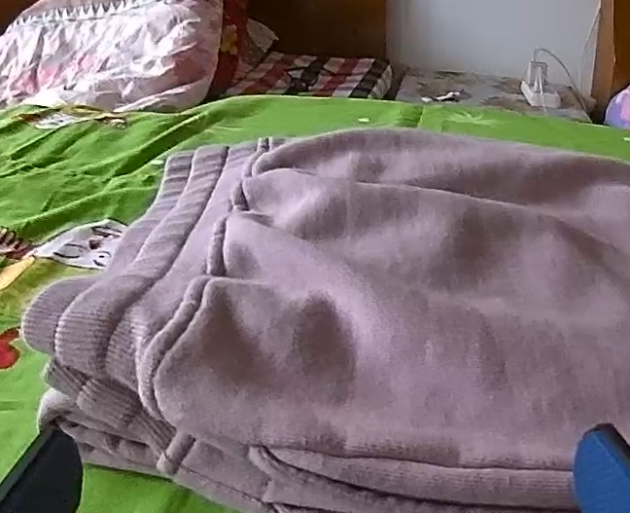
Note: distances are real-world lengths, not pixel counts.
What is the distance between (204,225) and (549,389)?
0.144 m

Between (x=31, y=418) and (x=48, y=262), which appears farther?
(x=48, y=262)

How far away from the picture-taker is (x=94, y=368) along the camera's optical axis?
0.168 meters

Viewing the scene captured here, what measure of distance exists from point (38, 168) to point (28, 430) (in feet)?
0.938

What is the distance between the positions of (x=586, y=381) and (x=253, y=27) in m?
1.512

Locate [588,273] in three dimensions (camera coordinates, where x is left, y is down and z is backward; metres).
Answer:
(-0.104, 0.006, -0.213)

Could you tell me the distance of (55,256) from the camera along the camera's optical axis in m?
0.324

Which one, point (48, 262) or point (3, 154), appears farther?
point (3, 154)

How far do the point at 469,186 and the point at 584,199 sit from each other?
0.207 ft

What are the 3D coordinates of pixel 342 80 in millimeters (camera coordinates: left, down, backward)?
(-66, -428, -1420)

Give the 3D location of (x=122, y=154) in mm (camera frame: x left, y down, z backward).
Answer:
(159, -84, -474)

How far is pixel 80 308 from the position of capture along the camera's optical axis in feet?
0.578

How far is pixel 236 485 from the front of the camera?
0.539 feet

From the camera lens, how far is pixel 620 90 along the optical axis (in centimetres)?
137.8

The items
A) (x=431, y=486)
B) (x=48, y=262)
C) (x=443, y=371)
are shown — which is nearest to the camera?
(x=431, y=486)

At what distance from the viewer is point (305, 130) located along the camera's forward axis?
1.719 ft

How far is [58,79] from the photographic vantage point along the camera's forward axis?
119.8 centimetres

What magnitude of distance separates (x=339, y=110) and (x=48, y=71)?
0.952 meters

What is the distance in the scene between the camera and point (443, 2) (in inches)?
59.88

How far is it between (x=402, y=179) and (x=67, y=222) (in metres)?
0.217

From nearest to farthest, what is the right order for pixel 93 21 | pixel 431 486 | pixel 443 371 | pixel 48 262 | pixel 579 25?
pixel 431 486 → pixel 443 371 → pixel 48 262 → pixel 93 21 → pixel 579 25

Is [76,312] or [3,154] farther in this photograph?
[3,154]

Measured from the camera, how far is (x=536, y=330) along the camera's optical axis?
0.178 meters
